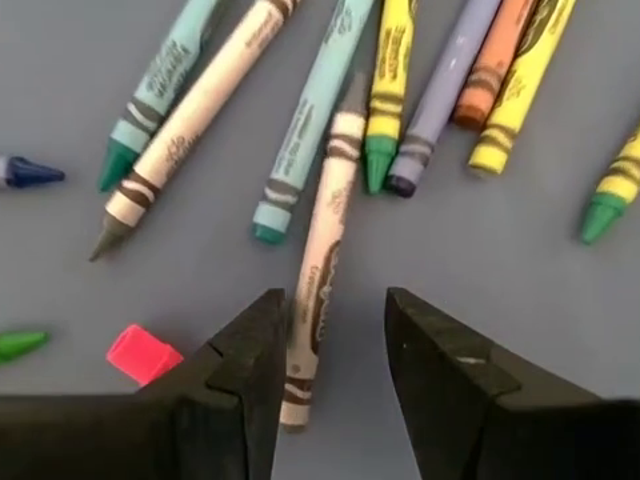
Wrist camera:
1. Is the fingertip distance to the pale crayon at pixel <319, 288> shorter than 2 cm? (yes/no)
Yes
